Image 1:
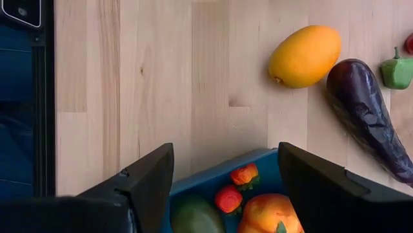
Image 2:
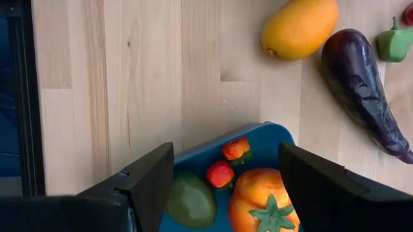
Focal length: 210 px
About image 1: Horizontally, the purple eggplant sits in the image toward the right.
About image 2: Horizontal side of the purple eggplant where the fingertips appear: left
